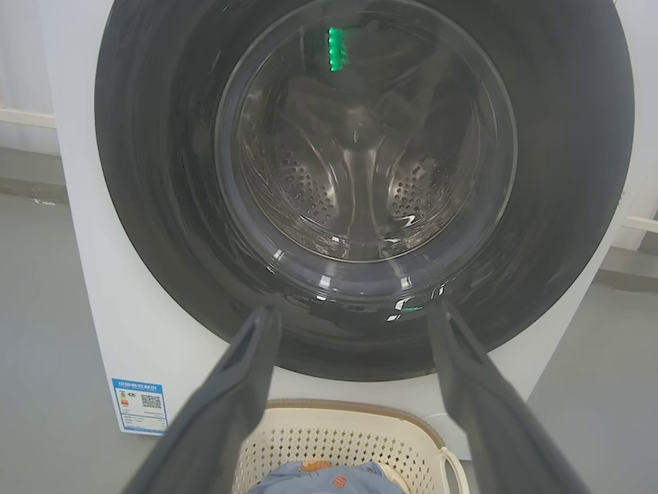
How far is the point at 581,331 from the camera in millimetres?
974

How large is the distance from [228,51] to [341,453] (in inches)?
20.22

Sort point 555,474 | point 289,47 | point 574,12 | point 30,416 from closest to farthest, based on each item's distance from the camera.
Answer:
1. point 555,474
2. point 574,12
3. point 289,47
4. point 30,416

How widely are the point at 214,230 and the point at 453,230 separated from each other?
25.8 centimetres

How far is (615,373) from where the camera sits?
83.9 cm

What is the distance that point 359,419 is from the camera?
52.5 centimetres

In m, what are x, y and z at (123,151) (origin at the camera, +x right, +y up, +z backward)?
(-0.180, 0.084, -0.351)

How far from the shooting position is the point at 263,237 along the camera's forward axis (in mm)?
433

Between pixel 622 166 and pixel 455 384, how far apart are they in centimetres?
33.5

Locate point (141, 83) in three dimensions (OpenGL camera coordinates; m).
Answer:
(-0.154, 0.134, -0.326)

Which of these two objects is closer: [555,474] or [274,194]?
[555,474]

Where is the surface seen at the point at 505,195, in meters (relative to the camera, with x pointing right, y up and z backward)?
(0.176, 0.051, -0.372)

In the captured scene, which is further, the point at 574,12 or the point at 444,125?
the point at 444,125

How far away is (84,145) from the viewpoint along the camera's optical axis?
0.38m

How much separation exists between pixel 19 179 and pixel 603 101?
4.573 ft

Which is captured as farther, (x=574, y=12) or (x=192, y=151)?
(x=192, y=151)

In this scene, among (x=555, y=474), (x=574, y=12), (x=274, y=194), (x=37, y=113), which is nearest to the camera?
(x=555, y=474)

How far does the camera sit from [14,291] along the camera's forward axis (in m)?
0.84

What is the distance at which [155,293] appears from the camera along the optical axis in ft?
1.48

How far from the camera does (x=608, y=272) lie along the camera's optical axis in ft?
4.00

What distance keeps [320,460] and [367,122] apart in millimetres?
456

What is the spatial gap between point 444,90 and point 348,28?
4.09 inches

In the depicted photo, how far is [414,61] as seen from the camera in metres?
0.34
